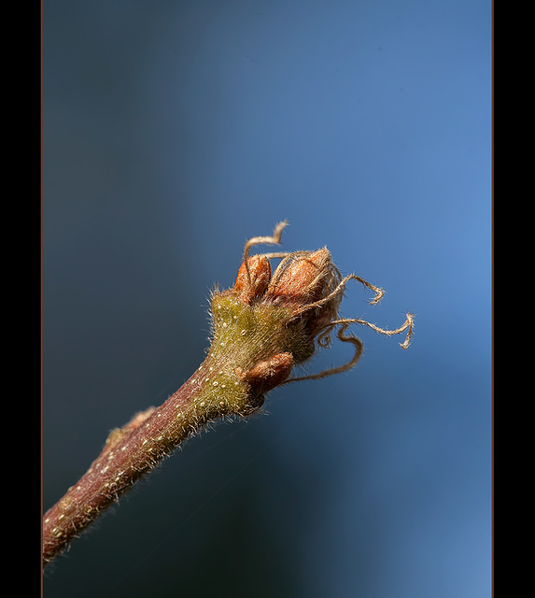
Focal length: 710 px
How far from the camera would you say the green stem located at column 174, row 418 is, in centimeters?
4.2 cm
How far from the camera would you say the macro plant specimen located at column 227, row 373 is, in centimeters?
4.3 cm
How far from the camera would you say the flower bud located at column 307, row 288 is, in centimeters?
4.5 cm
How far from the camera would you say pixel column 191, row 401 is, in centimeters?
4.3 cm
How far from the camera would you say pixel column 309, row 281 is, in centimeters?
4.6 cm
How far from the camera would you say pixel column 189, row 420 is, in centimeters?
4.2 cm
